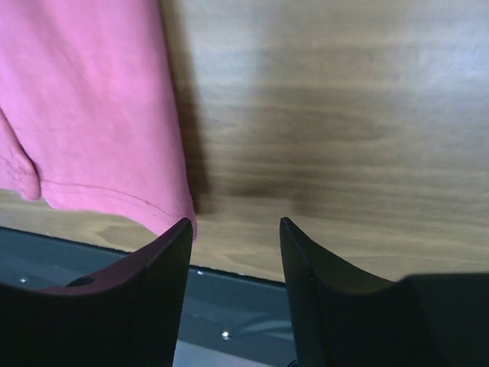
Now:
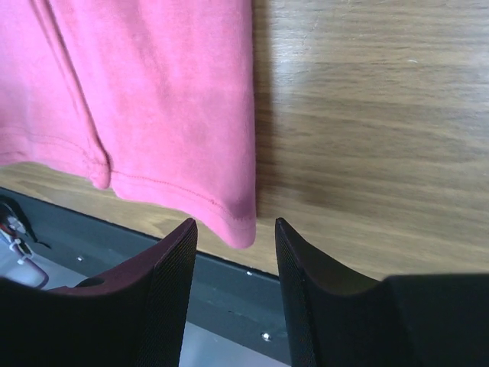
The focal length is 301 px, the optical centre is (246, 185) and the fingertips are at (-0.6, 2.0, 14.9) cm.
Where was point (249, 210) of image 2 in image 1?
[185, 207]
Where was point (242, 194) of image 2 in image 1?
[175, 191]
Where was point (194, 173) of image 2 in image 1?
[126, 174]
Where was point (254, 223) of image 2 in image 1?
[194, 220]
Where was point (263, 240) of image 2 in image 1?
[208, 237]
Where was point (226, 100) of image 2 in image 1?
[144, 96]
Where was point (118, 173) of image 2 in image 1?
[48, 182]
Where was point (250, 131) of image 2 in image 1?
[173, 126]
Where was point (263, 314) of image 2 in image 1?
[220, 313]
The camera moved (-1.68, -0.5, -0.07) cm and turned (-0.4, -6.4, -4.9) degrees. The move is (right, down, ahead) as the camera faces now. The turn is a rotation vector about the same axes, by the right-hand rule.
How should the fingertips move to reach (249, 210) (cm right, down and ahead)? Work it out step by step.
In image 1: (185, 207)
Lens distortion: small
Corrected for the turn = (185, 207) rotated by (0.4, 6.4, 4.9) degrees = (218, 201)
Parallax in x = 218 - 249 = -31 px
Pixels from centre = 218 - 246 = -28 px
Depth = (focal length · move right - pixels from centre · move ahead) / parallax = (301 · (-1.68) - (-28) · (-0.07)) / (-31) = (-505.68 - 1.96) / (-31) = -507.64 / (-31) = 16.4 cm
Right of the camera = (x - centre x) · depth / focal length = (249 - 246) · 16.4 / 301 = 0.2 cm
Down from the camera = (y - centre y) · depth / focal length = (210 - 185) · 16.4 / 301 = 1.4 cm
Offset = (right, down, depth) - fingertips = (0.2, 1.4, 16.4) - (-0.6, 2.0, 14.9) = (0.8, -0.6, 1.5) cm
If I closed now, would that point be between the fingertips? maybe
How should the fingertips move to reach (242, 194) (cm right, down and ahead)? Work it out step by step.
In image 1: (175, 191)
Lens distortion: small
Corrected for the turn = (175, 191) rotated by (0.4, 6.4, 4.9) degrees = (210, 184)
Parallax in x = 210 - 242 = -32 px
Pixels from centre = 210 - 246 = -36 px
Depth = (focal length · move right - pixels from centre · move ahead) / parallax = (301 · (-1.68) - (-36) · (-0.07)) / (-32) = (-505.68 - 2.52) / (-32) = -508.2 / (-32) = 15.9 cm
Right of the camera = (x - centre x) · depth / focal length = (242 - 246) · 15.9 / 301 = -0.2 cm
Down from the camera = (y - centre y) · depth / focal length = (194 - 185) · 15.9 / 301 = 0.5 cm
Offset = (right, down, depth) - fingertips = (-0.2, 0.5, 15.9) - (-0.6, 2.0, 14.9) = (0.4, -1.5, 1.0) cm
If I closed now, would that point be between the fingertips? no
